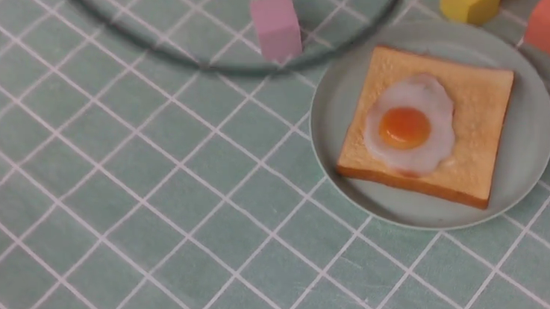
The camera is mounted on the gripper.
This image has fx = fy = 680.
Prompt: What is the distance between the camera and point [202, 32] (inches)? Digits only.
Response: 23.9

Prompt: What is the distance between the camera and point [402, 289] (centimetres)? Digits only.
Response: 47.1

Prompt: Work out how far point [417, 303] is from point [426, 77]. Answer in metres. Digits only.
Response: 0.169

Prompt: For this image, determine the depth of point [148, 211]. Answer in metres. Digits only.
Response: 0.527

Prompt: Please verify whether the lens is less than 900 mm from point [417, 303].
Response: yes

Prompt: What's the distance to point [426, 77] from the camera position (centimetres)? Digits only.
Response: 50.4

